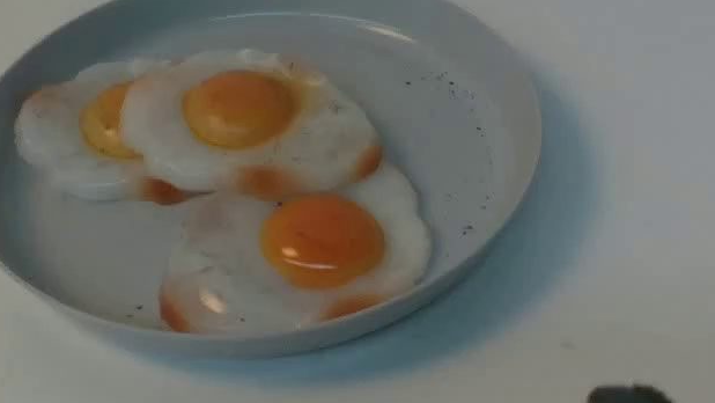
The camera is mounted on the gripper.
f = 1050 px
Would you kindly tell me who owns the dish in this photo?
I'm sorry, but the photo can't show who owns the dish.
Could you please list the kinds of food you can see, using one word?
Eggs
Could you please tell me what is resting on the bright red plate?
The plate is grey; fried eggs.
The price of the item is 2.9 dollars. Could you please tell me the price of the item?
2.9 dollars
checking depth order, the egg plate located at column 462, row 100 or the surface at column 191, row 279 nearer the camera?
the surface at column 191, row 279
